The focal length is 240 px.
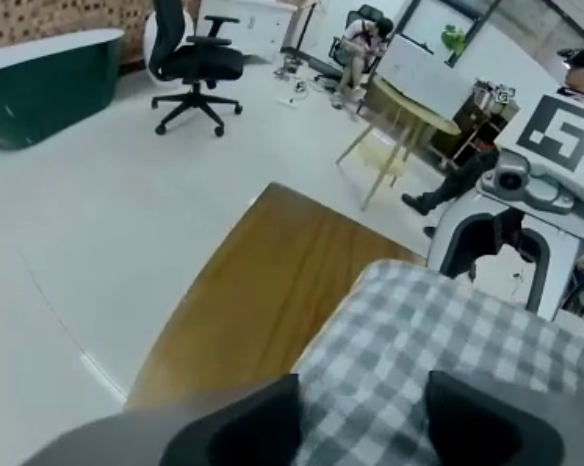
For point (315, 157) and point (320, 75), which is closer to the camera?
point (315, 157)

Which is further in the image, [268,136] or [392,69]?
[268,136]

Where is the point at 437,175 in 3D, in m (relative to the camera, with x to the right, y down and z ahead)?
(1.556, -0.680, 2.255)

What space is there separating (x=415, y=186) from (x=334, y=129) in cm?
95.7

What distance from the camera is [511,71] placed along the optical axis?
2.111 metres

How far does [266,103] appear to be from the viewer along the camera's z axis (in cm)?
217.5

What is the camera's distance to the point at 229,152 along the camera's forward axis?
1.596 metres

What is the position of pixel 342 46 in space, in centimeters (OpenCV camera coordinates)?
(46.0, -232.2, 252.3)

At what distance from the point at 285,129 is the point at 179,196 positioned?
109.1 cm

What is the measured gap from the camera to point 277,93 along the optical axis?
2394mm

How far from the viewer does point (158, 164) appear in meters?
1.395

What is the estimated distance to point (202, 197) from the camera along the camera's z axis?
1311 millimetres

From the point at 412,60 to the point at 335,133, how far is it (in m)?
1.141

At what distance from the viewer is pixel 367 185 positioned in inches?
68.34

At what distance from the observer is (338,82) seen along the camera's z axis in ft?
10.095

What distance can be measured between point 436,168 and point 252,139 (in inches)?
79.60

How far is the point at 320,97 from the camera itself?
2626 millimetres

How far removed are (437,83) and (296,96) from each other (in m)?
1.708

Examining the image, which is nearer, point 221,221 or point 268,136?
point 221,221

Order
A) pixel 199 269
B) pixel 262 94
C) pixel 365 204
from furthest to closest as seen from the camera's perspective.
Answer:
pixel 262 94 → pixel 365 204 → pixel 199 269

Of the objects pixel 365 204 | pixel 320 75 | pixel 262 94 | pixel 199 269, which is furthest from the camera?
pixel 320 75

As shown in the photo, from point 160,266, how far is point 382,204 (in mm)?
1423

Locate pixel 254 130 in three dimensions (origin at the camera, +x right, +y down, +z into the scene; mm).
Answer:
(-311, -784, 1832)
